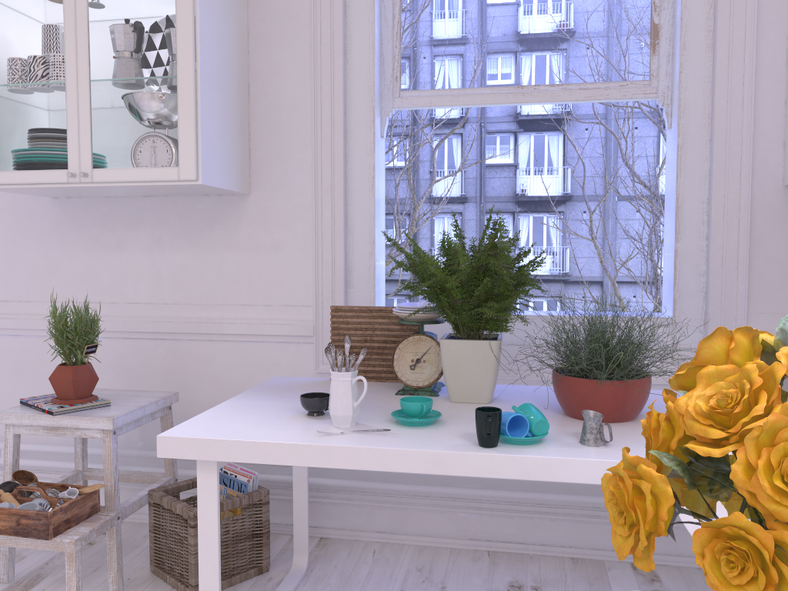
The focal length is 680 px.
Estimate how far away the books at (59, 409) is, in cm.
218.7
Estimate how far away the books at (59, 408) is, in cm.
218.7
